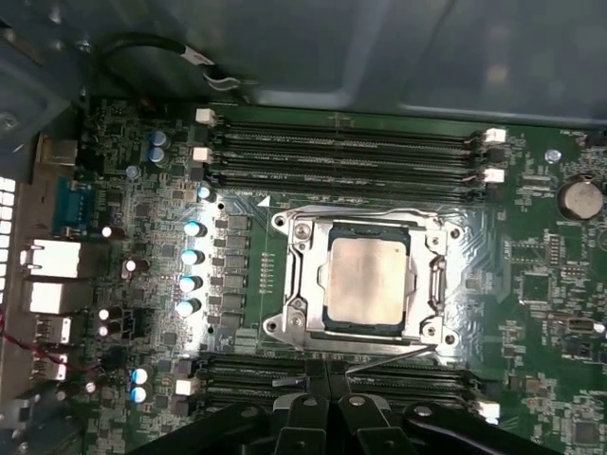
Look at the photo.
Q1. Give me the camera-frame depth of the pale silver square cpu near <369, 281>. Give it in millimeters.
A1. 192 millimeters

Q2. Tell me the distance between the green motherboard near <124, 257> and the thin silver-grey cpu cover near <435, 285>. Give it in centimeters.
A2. 16.5 centimeters

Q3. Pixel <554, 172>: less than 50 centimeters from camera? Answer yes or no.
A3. Yes

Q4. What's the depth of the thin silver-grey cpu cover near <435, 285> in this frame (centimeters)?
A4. 19.4 centimeters

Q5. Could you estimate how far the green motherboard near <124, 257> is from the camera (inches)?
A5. 7.9 inches

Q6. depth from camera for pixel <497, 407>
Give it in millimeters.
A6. 178 millimeters

